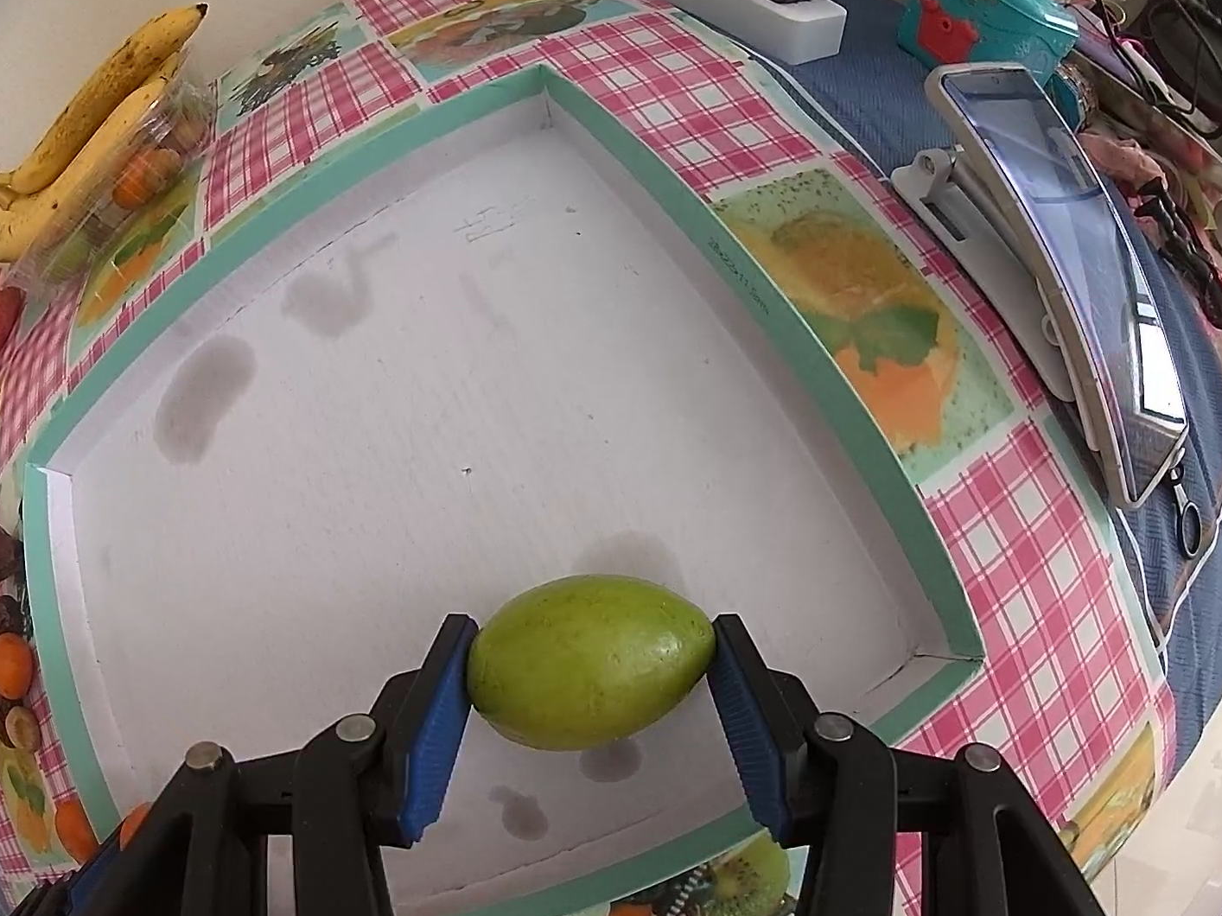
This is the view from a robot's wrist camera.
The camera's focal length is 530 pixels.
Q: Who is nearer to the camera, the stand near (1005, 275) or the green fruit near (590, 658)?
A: Depth-wise, of the stand near (1005, 275) and the green fruit near (590, 658), the nearer is the green fruit.
